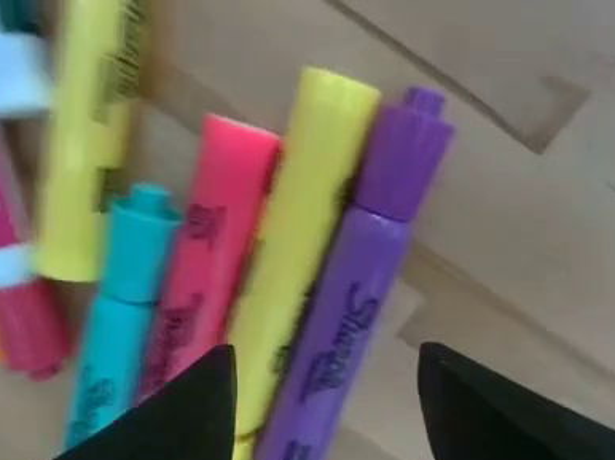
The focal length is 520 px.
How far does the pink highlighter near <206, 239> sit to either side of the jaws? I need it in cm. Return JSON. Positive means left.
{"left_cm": 3.0}
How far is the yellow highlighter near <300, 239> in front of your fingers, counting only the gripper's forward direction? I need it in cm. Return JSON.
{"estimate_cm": 2.3}
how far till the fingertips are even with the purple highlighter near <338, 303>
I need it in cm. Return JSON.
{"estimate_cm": 1.9}
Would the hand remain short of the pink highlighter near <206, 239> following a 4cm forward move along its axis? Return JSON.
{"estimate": false}
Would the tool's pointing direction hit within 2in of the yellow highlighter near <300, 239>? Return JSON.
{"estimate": true}
